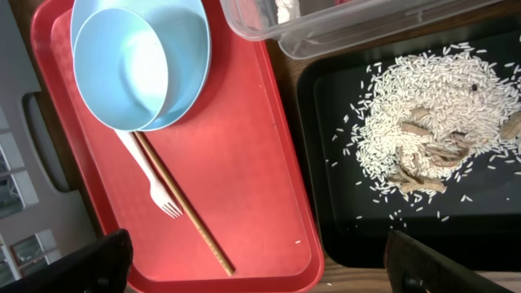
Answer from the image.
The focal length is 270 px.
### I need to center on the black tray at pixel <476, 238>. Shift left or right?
right

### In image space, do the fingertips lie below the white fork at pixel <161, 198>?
yes

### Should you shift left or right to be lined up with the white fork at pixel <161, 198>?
left

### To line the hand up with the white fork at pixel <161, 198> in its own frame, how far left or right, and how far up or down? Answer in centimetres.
12.2 left; 12.7 down

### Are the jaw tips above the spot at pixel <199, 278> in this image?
yes

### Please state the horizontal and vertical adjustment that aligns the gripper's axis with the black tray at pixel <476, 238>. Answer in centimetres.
19.3 right; 10.0 down

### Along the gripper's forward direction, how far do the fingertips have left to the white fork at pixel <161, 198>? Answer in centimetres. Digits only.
20.1

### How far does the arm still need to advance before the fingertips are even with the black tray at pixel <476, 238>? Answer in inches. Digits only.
4.2

